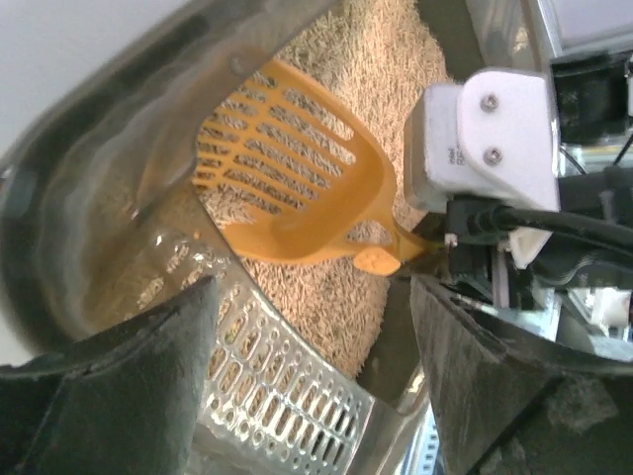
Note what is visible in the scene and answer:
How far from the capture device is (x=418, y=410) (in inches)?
9.73

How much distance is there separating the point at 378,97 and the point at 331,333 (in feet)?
0.594

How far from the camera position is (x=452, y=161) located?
0.398ft

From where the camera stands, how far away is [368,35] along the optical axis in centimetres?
27.5

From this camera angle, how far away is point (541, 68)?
13.72 inches

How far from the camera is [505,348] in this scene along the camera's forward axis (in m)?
0.079

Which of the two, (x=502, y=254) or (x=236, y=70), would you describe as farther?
(x=502, y=254)

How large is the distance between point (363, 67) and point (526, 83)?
170 mm

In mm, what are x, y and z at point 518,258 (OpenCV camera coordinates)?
(81, 8, 155)

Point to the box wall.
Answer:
(109, 208)

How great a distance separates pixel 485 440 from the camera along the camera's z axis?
8.3cm

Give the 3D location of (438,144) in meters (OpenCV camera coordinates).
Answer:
(0.038, -0.030, 0.124)

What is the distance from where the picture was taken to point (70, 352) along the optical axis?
0.080 m

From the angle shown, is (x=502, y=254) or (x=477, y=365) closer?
(x=477, y=365)

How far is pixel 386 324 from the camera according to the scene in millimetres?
318

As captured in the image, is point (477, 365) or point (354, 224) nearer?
point (477, 365)

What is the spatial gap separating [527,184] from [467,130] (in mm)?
25

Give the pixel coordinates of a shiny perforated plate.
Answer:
(287, 386)

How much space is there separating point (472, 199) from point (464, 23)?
281 millimetres
